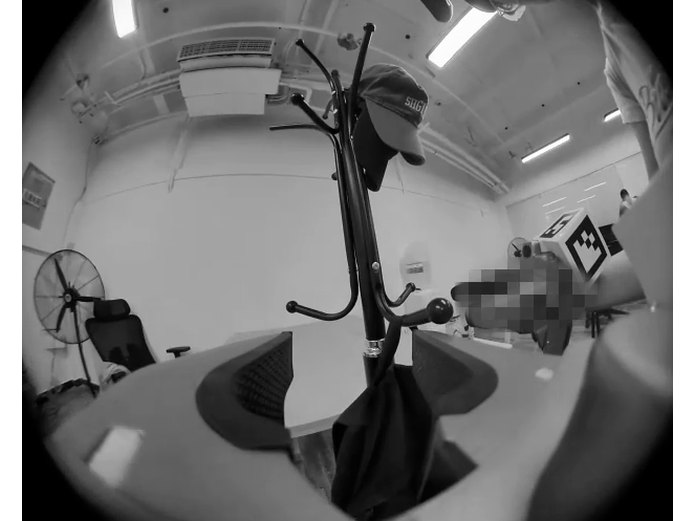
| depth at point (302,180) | 143 centimeters |
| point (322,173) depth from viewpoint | 152 centimeters |
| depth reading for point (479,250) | 254 centimeters |
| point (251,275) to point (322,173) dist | 121 centimeters |
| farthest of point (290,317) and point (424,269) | Point (424,269) |
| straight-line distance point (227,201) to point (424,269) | 194 centimeters |
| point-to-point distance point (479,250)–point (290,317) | 338 centimeters |
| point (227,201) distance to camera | 114 centimeters |
